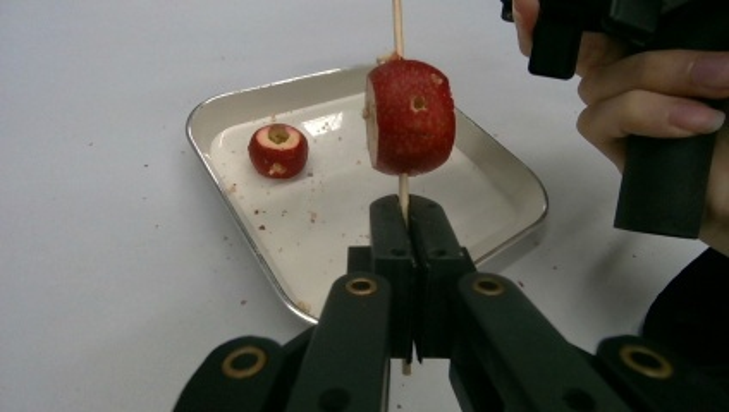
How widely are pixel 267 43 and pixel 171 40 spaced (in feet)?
0.218

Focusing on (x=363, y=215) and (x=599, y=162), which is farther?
(x=599, y=162)

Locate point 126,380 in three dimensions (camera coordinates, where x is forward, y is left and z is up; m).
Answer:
(0.125, 0.081, -0.059)

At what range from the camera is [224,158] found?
19.5 cm

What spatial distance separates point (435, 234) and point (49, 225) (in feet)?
0.546

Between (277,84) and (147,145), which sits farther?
(277,84)

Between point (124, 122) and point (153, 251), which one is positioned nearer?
point (153, 251)

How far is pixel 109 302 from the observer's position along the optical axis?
0.141 meters

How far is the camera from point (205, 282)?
15.2 centimetres

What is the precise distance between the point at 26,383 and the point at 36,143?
12.2 cm

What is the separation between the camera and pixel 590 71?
0.145 meters

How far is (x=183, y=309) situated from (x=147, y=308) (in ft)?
0.043

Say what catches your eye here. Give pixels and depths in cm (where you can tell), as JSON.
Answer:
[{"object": "wooden skewer", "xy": [398, 26]}, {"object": "metal tray", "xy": [502, 172], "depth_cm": 21.5}]

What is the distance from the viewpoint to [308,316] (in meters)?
0.131

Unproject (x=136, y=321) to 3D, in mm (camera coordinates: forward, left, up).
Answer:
(138, 85, -43)

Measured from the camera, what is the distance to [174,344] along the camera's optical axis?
13.5 cm

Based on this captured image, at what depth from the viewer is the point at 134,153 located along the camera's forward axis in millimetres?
190

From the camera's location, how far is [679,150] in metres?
0.120
